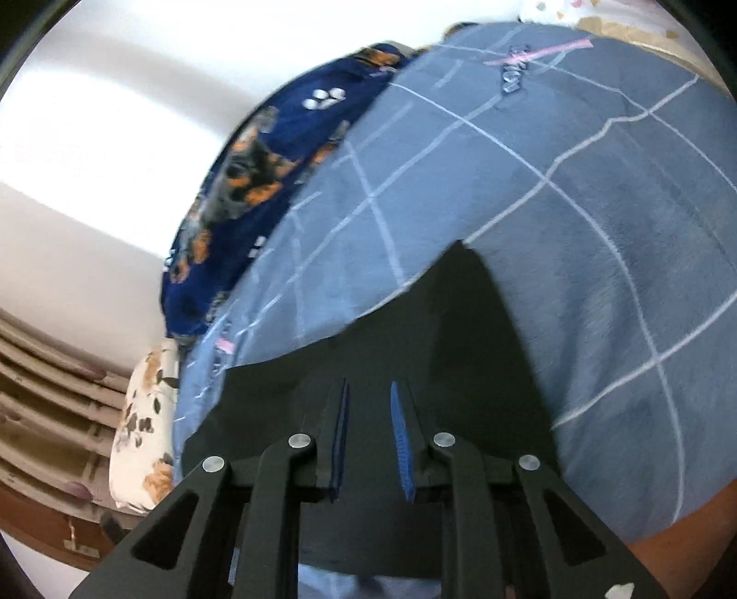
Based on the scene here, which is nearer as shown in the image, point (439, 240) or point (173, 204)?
point (439, 240)

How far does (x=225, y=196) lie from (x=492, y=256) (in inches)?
18.11

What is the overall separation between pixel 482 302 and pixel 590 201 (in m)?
0.090

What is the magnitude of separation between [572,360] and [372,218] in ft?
0.700

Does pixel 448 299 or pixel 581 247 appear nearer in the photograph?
pixel 581 247

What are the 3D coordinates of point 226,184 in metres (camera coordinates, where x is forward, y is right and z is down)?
(0.422, -0.249, -0.228)

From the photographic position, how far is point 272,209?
0.444 metres

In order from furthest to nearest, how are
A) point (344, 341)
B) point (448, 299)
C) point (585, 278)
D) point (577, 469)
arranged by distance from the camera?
1. point (344, 341)
2. point (448, 299)
3. point (585, 278)
4. point (577, 469)

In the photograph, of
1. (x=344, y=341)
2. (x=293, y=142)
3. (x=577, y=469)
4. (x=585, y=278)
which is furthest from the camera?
(x=293, y=142)

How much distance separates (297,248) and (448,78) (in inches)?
12.14

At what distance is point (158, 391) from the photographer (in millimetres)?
691

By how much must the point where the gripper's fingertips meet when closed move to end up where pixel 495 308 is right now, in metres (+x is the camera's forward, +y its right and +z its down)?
(0.011, 0.068, -0.039)

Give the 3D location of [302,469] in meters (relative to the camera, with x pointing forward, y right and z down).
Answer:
(0.068, -0.018, 0.043)

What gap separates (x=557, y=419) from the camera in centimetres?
10.1

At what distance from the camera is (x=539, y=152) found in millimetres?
145

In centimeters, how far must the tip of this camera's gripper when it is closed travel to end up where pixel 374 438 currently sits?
5.5

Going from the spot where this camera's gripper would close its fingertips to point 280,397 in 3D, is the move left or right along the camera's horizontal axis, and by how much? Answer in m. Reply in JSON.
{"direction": "left", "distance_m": 0.083}

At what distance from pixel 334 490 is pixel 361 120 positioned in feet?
1.603

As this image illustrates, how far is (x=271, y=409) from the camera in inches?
10.22

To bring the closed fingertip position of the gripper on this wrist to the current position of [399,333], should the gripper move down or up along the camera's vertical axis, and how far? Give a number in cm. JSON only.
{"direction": "up", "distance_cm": 2.3}

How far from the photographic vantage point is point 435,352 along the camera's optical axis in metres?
0.151

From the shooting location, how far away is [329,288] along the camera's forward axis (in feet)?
0.899

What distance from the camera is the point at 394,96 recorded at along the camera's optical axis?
34.1 cm

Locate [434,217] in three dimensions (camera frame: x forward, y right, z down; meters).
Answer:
(0.204, 0.052, -0.073)

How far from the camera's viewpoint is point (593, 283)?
0.343 ft

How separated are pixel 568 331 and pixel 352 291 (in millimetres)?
175

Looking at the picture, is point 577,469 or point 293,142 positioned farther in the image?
point 293,142
